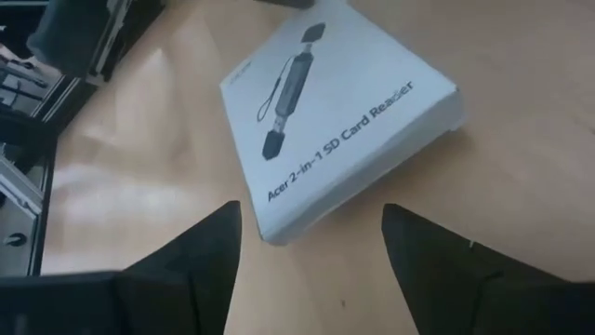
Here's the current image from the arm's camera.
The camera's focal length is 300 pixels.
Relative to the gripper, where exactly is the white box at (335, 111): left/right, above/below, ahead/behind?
0.5 cm to the right, 3.4 cm up and 2.4 cm forward in the hand's frame.
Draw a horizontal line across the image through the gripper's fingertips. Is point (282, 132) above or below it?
Point (282, 132) appears above the gripper's fingertips in the image.
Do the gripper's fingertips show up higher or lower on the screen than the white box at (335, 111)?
In the photo, the gripper's fingertips appear lower than the white box at (335, 111).
